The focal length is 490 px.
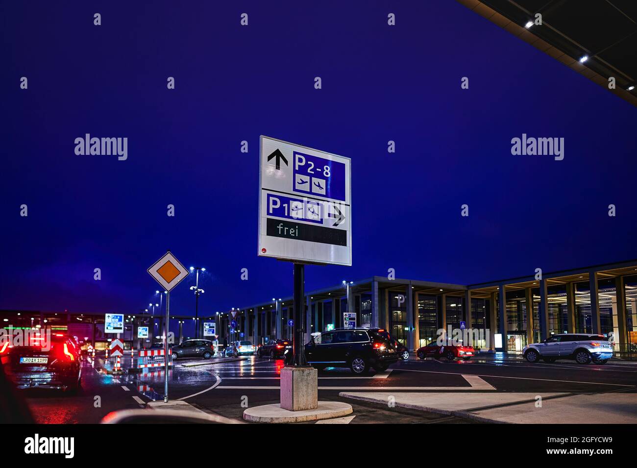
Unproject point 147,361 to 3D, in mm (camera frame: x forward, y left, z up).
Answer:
(30234, 10508, -7848)

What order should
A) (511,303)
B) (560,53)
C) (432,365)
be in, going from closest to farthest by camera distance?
(560,53) → (432,365) → (511,303)

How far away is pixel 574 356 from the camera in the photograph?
27.3 metres

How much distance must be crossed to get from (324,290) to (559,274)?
101 ft

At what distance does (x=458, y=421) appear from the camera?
7.89 meters

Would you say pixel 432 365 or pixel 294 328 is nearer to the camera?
pixel 294 328

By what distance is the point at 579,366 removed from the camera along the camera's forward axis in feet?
80.1

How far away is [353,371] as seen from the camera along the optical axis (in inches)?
804

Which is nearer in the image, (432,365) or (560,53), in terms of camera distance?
(560,53)

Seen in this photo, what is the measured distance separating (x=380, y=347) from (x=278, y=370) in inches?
221

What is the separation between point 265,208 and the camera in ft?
30.5

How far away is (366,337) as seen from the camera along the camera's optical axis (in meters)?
20.2

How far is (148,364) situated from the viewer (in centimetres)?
2789

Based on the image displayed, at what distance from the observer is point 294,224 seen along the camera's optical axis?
959 cm

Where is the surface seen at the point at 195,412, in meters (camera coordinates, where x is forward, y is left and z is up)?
(2.33, 0.58, -0.85)

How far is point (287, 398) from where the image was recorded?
902 cm

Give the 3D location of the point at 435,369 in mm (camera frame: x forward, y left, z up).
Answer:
(22297, -5311, -6120)

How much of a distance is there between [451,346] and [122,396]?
76.0 ft

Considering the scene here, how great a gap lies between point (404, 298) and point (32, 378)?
61234 millimetres

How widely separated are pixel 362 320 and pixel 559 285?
3059cm

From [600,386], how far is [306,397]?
9.26m
